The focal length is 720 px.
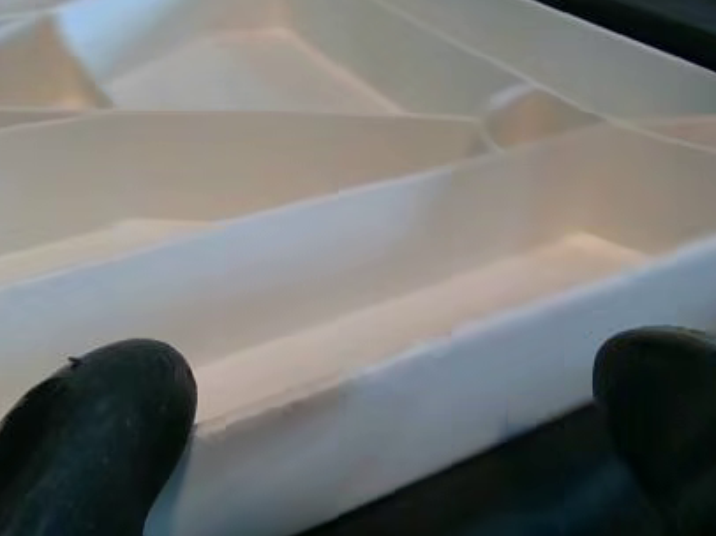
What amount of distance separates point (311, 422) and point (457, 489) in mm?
42

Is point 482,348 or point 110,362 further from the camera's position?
point 482,348

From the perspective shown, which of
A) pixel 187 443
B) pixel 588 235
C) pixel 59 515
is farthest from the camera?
pixel 588 235

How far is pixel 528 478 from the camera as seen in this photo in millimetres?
135

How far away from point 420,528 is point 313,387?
0.04 metres

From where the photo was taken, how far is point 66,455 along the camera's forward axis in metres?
0.07

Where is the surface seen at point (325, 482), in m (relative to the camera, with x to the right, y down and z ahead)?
(-0.005, 0.036, 0.116)

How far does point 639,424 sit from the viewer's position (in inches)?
3.53

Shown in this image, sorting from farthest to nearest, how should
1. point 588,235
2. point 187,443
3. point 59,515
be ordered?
point 588,235 > point 187,443 > point 59,515

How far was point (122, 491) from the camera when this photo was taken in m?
0.07

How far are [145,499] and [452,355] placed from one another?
54mm

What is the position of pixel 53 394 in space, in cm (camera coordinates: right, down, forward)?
(-3.3, 1.4, 7.5)

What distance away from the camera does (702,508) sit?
0.07 meters

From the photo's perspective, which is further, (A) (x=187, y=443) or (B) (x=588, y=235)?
(B) (x=588, y=235)

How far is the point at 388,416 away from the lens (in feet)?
0.37

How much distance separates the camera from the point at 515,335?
0.395 feet

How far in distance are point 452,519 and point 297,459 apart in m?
0.04

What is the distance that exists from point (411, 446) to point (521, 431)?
0.03 meters

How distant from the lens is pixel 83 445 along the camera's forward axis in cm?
7.0

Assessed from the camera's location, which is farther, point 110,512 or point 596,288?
point 596,288

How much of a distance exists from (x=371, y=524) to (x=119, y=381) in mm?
64

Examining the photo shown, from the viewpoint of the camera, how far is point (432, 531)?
0.13 metres

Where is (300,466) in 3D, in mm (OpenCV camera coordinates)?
(-9, 31, 110)
